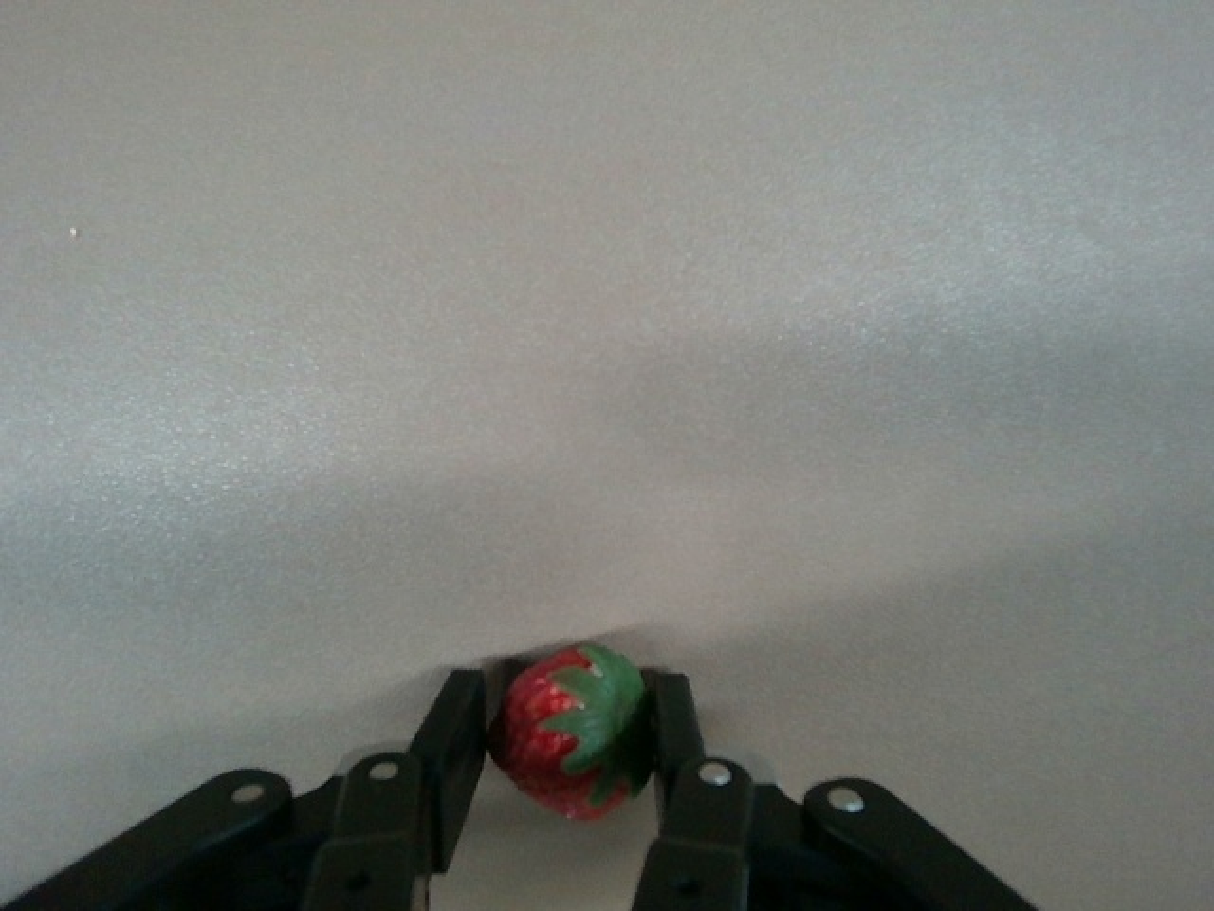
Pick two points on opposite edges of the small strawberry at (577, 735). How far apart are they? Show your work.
True size: about 3.2 cm
Edge pixels: (543, 805), (618, 654)
Size in the image = sqrt((618 - 543)^2 + (805 - 654)^2) = 169 px
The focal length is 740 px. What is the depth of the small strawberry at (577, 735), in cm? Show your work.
Depth = focal length * true size / size in the image = 740 * 3.2 / 169 = 14.0 cm
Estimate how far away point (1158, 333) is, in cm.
15.3
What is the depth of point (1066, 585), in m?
0.156
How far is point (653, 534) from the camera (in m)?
0.156
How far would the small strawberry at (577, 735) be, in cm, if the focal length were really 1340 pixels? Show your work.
Depth = focal length * true size / size in the image = 1340 * 3.2 / 169 = 25.4 cm
